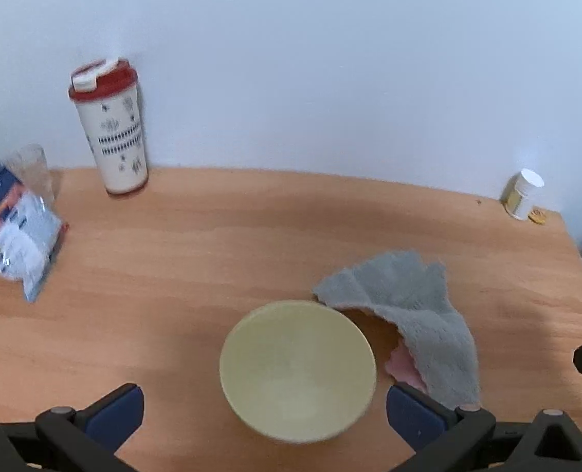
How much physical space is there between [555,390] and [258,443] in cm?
32.0

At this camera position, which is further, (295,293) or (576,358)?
(295,293)

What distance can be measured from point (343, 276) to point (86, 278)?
29.4 centimetres

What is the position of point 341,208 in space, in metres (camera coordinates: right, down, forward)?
(0.066, -0.036, 0.508)

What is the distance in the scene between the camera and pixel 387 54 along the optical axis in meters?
0.422

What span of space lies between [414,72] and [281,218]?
0.252 meters

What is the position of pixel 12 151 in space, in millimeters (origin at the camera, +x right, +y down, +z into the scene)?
(-473, -167, 538)

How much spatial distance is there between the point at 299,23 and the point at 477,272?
0.361m

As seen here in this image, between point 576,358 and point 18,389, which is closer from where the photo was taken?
point 576,358

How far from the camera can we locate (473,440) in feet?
0.239

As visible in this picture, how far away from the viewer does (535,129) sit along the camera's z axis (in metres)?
0.450

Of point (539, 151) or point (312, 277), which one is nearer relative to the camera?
point (312, 277)

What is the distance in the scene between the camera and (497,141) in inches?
18.78

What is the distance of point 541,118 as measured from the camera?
1.437 feet

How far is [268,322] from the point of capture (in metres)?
0.304

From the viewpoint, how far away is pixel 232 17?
40.3 centimetres

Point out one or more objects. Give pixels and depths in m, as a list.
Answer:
- red-lidded cup [110, 129]: 0.432 m
- gray cloth [415, 321]: 0.335 m
- wooden bench [184, 270]: 0.425 m
- yellow bowl [298, 370]: 0.305 m

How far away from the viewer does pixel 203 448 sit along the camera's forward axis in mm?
284
